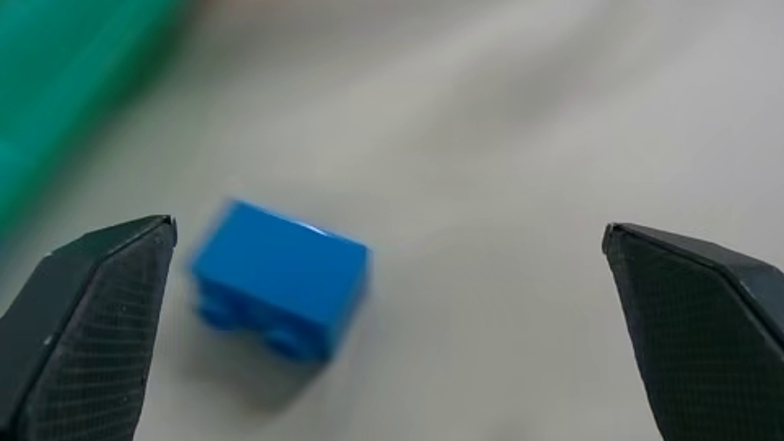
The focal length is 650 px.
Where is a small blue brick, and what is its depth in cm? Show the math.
Position in the image: (277, 277)
Edges: (254, 331), (300, 223)
Size in the image = √((300 - 254)² + (331 - 223)²) = 117 px
Real size ≈ 2.4 cm
Distance = focal length × real size / size in the image = 650 × 2.4 / 117 = 13.3 cm
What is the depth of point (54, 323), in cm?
6.5
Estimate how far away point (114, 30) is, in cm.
16.9
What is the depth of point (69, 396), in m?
0.06
